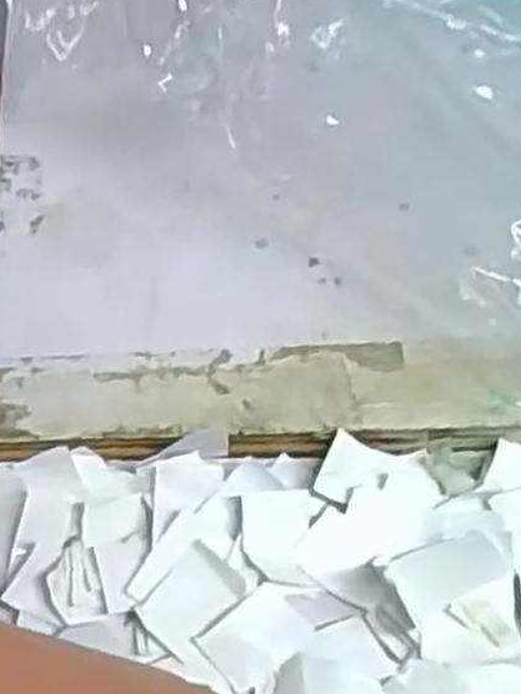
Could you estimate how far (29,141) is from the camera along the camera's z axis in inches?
14.02

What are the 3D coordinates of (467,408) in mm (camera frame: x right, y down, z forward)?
(62, 19, 309)

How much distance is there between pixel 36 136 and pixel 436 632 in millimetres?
215

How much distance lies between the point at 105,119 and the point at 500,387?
16.6cm

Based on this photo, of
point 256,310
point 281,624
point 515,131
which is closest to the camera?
point 281,624

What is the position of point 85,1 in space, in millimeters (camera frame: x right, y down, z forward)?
(-55, -108, 316)

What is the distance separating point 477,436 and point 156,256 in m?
0.118

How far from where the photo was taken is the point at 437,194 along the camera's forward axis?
35.5cm

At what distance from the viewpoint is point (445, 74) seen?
14.79 inches

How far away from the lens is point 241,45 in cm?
32.2

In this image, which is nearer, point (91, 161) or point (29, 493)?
point (29, 493)

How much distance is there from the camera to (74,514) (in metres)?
0.295

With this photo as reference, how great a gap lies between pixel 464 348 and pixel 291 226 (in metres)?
0.071

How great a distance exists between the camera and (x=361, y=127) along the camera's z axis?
357 millimetres

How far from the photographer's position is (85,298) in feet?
1.069

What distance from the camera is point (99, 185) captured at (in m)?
0.349

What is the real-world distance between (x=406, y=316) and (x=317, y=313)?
28 mm

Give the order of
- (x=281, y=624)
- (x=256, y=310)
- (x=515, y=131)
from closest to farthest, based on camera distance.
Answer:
(x=281, y=624) < (x=256, y=310) < (x=515, y=131)

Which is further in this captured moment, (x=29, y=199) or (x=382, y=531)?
(x=29, y=199)

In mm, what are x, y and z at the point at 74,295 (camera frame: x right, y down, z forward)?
(-61, -17, 327)

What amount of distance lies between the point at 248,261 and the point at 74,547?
0.364 feet

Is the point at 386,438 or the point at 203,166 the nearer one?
the point at 386,438

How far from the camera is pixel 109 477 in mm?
305
